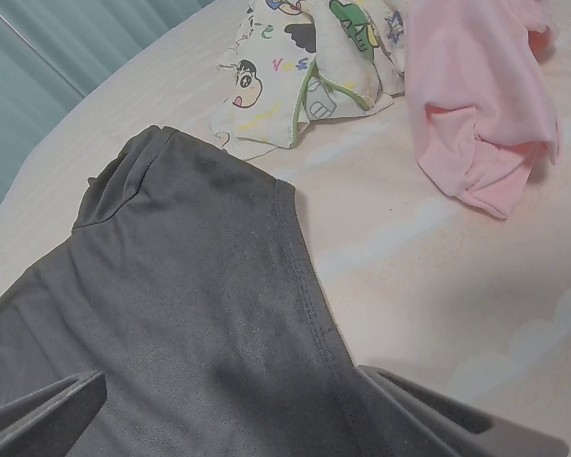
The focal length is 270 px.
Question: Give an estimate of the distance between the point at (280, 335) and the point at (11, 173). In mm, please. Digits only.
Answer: 2185

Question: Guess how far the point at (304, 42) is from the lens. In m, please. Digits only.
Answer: 0.192

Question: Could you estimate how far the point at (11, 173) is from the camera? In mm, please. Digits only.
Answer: 1225

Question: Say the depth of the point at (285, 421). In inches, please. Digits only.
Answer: 4.0

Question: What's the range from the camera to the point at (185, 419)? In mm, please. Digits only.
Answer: 114

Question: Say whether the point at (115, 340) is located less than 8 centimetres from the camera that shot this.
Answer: no

